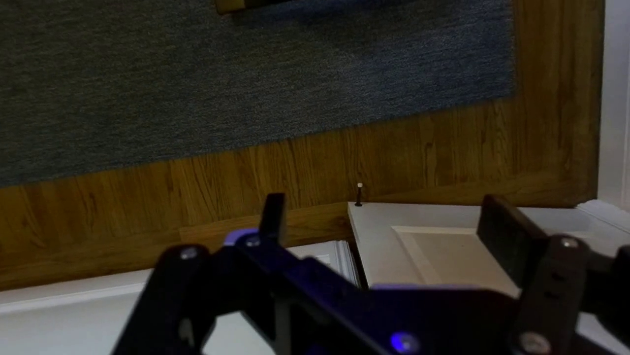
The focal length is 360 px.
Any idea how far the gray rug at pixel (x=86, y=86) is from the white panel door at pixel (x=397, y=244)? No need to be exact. about 1.07 metres
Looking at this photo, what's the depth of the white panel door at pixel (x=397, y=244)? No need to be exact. about 0.96 metres
